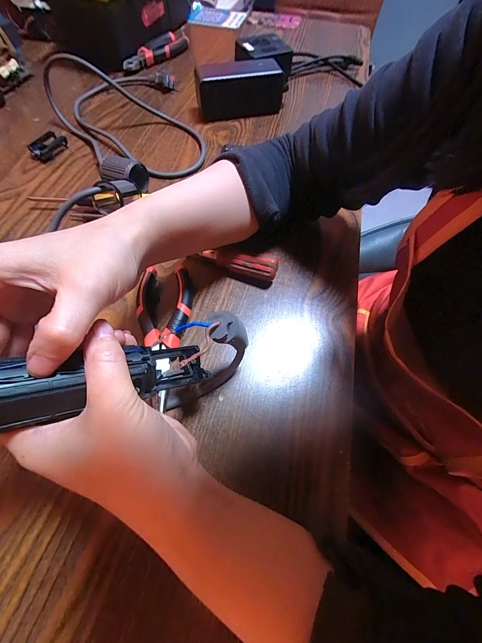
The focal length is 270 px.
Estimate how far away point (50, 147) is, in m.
0.372
